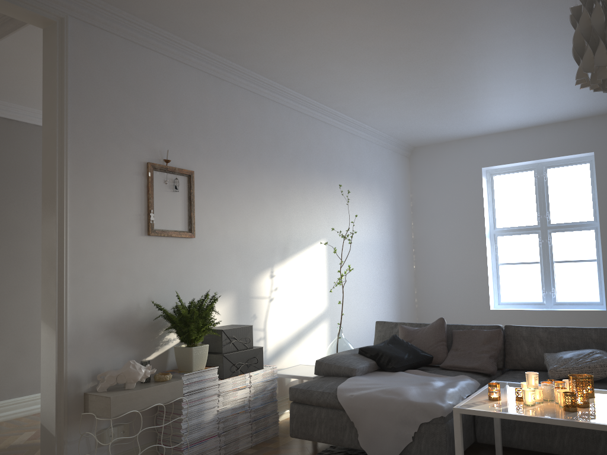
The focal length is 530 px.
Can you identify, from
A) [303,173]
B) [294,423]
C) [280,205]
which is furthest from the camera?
[303,173]

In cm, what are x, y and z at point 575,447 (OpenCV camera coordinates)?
(152, 118, 294)

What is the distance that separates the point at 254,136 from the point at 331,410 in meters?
2.22

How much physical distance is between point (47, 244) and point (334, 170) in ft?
10.0

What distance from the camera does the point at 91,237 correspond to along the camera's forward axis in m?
2.99

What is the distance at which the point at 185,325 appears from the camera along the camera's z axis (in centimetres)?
319

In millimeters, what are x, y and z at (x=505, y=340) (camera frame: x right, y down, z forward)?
(1528, 796, 3979)

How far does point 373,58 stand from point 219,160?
140 cm

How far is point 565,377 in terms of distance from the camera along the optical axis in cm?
325

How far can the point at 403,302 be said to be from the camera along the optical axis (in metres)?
6.46

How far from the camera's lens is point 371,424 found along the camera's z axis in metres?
3.11

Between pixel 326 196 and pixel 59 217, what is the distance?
2.79 m

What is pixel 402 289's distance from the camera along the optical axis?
647cm

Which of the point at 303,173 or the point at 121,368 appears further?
the point at 303,173

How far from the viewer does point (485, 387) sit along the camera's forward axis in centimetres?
294

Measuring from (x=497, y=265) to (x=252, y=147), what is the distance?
3710mm

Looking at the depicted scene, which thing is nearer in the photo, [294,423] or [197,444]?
[197,444]

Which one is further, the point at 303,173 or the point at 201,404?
the point at 303,173

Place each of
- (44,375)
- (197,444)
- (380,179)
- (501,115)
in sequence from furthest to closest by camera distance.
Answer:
(380,179), (501,115), (197,444), (44,375)

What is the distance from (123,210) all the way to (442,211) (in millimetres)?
4480

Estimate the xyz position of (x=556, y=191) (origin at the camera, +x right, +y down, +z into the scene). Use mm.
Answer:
(2949, -515, 6132)

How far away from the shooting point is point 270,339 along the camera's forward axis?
4.26 metres

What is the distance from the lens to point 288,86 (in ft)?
14.8
